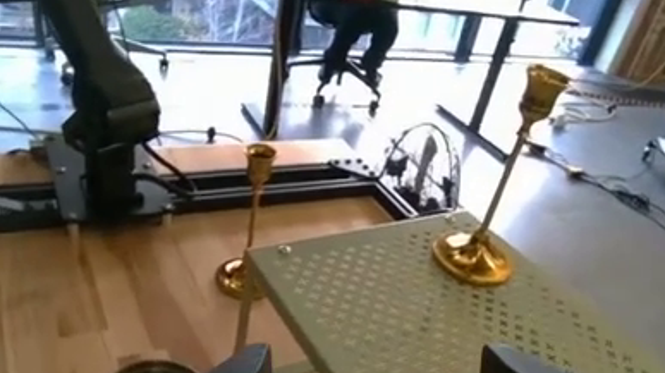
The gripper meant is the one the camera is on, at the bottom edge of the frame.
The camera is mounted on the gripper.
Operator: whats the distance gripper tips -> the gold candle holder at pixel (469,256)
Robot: 34.9 centimeters
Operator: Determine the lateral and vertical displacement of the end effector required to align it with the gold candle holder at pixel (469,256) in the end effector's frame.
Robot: right: 9.7 centimeters, down: 9.2 centimeters
